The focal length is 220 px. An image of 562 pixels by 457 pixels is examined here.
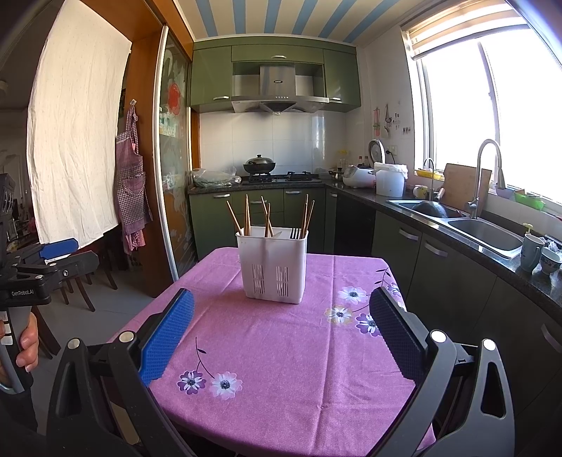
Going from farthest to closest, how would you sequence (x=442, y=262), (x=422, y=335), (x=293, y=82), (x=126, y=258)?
(x=126, y=258)
(x=293, y=82)
(x=442, y=262)
(x=422, y=335)

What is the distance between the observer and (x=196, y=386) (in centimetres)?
25.4

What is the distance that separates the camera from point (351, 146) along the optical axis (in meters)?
2.25

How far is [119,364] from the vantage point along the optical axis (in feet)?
0.17

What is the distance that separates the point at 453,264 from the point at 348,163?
6.585 ft

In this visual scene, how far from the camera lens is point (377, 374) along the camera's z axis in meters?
0.26

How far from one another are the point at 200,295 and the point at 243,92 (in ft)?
7.61

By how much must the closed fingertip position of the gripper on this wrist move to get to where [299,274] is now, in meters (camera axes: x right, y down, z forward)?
(0.039, 0.048, 0.303)

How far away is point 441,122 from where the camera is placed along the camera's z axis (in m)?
1.14

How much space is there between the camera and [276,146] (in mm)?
2309

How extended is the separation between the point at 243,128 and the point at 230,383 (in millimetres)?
2394

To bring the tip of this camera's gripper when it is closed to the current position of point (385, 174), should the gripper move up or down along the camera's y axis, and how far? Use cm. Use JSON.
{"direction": "up", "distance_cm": 41.2}

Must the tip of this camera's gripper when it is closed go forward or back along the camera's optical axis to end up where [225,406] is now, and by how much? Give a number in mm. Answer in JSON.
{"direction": "forward", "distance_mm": 95}

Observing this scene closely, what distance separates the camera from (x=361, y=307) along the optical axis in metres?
0.43

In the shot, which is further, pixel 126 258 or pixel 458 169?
pixel 126 258

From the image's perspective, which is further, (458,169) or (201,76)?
(201,76)

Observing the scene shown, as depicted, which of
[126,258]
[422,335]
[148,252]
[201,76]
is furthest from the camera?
[126,258]

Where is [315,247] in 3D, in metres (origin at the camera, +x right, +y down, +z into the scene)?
(0.372, 0.158, 2.164)

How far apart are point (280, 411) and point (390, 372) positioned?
0.18m

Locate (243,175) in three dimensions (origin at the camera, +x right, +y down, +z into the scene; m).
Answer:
(-0.390, -0.626, 2.332)

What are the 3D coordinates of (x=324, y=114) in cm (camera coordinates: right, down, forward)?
(53.5, -138.2, 225.3)

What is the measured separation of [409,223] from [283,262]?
70.5cm

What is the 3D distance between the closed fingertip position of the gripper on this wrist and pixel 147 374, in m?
0.09

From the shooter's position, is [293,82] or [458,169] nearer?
[458,169]

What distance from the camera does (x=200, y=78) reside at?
1.62 m

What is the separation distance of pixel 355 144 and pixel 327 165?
1.428 feet

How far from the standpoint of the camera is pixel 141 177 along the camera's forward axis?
47.04 inches
